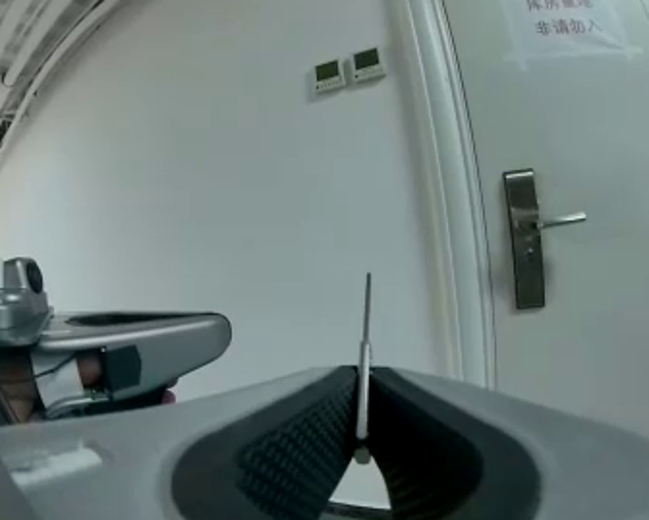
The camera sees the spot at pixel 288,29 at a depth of 70 cm.
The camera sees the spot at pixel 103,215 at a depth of 119 cm.
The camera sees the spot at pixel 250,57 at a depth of 76 cm.
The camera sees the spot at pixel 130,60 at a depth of 100 cm.
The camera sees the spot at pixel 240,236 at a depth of 87 cm.
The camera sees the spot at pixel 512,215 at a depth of 57 cm.
